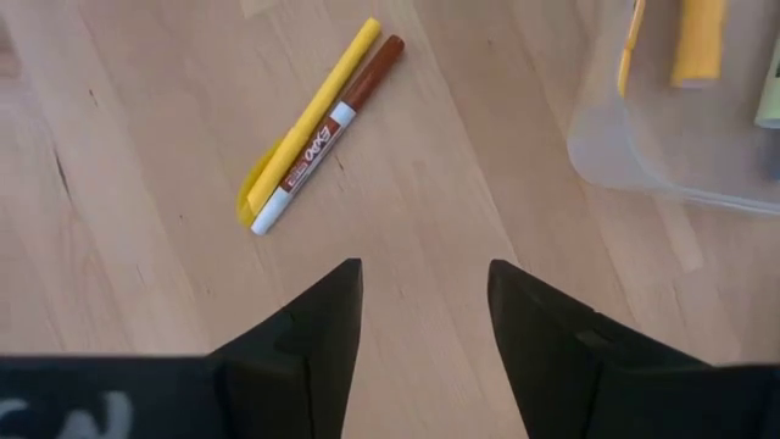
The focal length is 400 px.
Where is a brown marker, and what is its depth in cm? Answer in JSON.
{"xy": [372, 74], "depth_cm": 22.0}
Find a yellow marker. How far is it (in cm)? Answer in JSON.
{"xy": [272, 166], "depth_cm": 22.3}
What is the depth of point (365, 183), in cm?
22.9
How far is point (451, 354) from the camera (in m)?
0.227
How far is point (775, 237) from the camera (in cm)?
21.2
